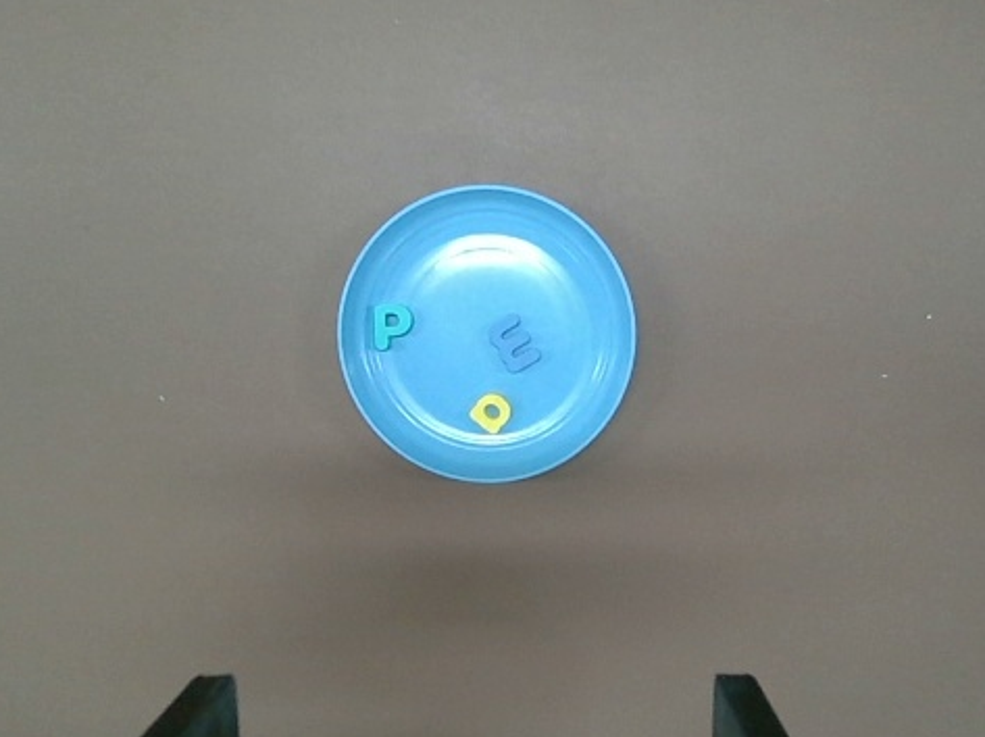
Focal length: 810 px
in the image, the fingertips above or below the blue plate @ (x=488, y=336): below
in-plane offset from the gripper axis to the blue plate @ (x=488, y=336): left: 0.02 m; up: 0.06 m
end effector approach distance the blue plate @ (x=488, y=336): 0.40 m
